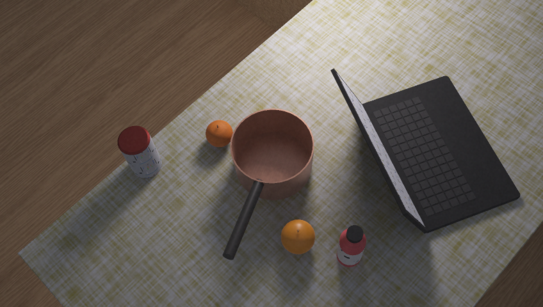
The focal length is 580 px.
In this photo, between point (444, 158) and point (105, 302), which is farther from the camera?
point (444, 158)

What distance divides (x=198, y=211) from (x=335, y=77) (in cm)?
39.8

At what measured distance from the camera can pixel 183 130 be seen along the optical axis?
1307 millimetres

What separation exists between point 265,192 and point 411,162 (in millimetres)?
319

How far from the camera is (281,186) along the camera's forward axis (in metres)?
1.157

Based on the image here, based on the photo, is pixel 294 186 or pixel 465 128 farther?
pixel 465 128

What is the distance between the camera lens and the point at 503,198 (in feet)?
3.911

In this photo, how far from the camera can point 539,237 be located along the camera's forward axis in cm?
213.1

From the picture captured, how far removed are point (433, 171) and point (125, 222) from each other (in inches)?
25.73

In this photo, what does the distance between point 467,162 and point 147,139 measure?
667 mm

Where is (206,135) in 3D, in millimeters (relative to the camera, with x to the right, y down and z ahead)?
(-140, -39, 1254)

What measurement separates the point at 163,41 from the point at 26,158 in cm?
76.7

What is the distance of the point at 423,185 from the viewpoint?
3.973 feet

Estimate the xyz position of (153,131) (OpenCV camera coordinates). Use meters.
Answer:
(-0.485, -0.091, 2.393)

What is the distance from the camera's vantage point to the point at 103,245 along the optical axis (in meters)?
1.192

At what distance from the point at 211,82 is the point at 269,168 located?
51.42 inches

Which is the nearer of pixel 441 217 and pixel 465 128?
pixel 441 217

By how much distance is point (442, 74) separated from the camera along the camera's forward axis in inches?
52.99

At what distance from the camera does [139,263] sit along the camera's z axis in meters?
1.173

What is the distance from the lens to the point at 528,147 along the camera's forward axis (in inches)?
49.39

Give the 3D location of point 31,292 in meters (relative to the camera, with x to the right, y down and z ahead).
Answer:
(-0.870, 0.505, 2.113)
